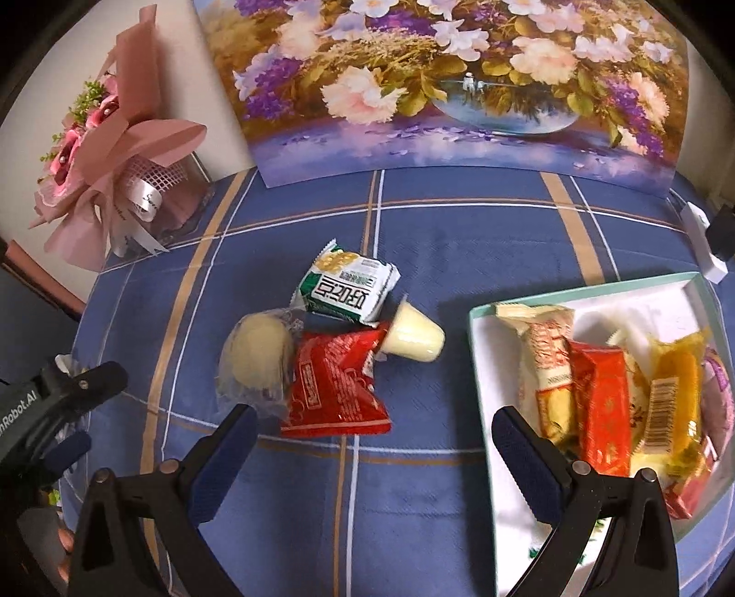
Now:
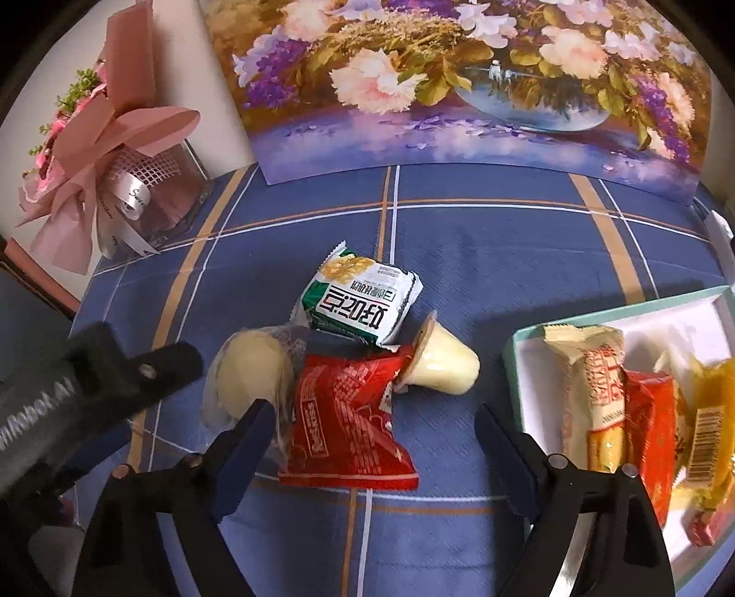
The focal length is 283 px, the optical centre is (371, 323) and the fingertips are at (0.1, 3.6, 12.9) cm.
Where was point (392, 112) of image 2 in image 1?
[377, 123]
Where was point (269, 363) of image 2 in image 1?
[274, 339]
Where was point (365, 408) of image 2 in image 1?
[351, 370]
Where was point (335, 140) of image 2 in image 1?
[327, 148]
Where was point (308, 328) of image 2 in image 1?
[305, 311]
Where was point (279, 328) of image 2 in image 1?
[282, 310]
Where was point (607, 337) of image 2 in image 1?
[556, 314]
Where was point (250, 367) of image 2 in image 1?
[259, 342]
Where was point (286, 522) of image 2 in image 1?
[287, 476]
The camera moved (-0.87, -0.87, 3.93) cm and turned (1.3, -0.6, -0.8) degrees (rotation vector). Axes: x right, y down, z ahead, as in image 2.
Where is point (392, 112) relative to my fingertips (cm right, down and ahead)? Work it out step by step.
Match in image 1: (377, 123)
Lens distortion: too large to triangulate
Depth by eye ≈ 21.7 cm
Right of the camera ≈ 2.0 cm
Down from the camera ≈ -20.3 cm
Offset = (right, down, depth) - fingertips = (2.0, -20.3, 21.7) - (0.1, 3.6, 12.9) = (1.9, -23.9, 8.8) cm
Between the fingers? no
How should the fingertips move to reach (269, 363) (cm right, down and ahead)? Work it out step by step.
Match in image 1: (274, 339)
Lens distortion: too large to triangulate
Depth by eye ≈ 14.9 cm
Right of the camera ≈ -5.7 cm
Down from the camera ≈ 2.3 cm
Offset = (right, down, depth) - fingertips = (-5.7, 2.3, 14.9) - (0.1, 3.6, 12.9) = (-5.8, -1.3, 2.0) cm
Between the fingers? no
